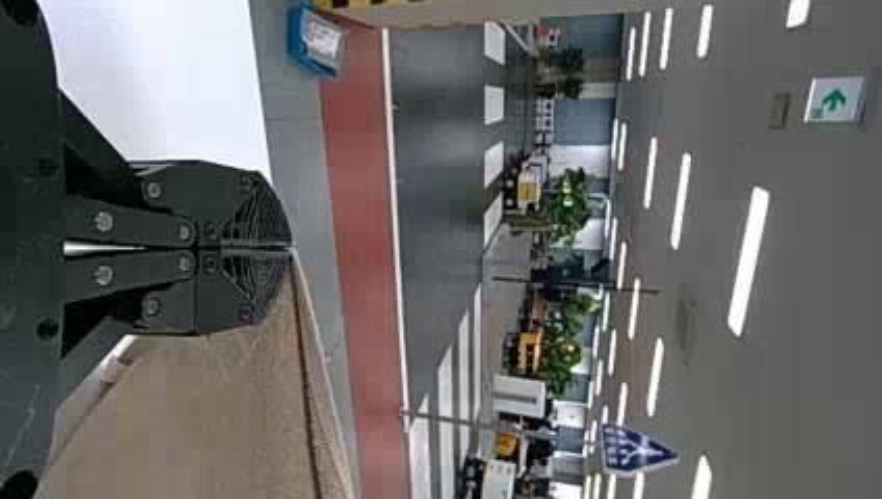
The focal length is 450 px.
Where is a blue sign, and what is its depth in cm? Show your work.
Location: (635, 454)
Opposite edges: (602, 450), (670, 450)
Span in the image = 670 - 602 = 68 px
Actual span ~ 46.0 cm
Depth = focal length * actual span / span in the image = 450 * 46.0 / 68 = 304.4 cm
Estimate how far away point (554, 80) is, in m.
14.011
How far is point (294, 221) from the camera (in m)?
2.004
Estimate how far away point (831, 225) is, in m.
2.607
